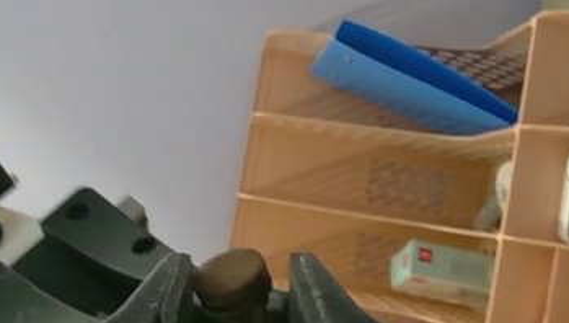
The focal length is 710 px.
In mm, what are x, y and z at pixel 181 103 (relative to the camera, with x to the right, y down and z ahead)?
(-111, -62, 762)

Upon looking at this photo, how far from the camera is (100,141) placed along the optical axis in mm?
756

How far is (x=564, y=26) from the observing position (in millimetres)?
519

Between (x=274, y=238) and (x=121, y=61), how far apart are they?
0.250m

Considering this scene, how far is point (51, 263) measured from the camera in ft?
0.747

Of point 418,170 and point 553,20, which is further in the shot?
point 418,170

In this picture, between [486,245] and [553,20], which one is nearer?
[553,20]

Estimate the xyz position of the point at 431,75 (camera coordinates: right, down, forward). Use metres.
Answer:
(0.122, -0.071, 0.607)

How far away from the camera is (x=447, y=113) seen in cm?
65.1

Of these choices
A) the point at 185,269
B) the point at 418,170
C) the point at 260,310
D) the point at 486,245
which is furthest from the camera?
the point at 418,170

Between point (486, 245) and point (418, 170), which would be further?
point (418, 170)

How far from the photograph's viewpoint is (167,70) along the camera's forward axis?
75.9 cm

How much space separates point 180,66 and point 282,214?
0.633 ft

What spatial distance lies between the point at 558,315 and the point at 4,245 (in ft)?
1.232

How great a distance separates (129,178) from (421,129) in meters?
0.312

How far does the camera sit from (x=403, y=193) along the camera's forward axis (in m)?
0.754

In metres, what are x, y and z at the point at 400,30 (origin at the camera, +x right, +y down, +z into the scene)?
(0.123, -0.141, 0.777)

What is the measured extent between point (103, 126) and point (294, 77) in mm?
211

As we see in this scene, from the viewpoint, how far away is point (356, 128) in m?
0.684

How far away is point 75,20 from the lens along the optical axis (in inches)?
29.43

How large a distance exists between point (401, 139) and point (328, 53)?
12.5 cm

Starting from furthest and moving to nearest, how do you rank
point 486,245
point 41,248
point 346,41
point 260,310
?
1. point 486,245
2. point 346,41
3. point 41,248
4. point 260,310

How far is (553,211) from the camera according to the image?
51.7 cm
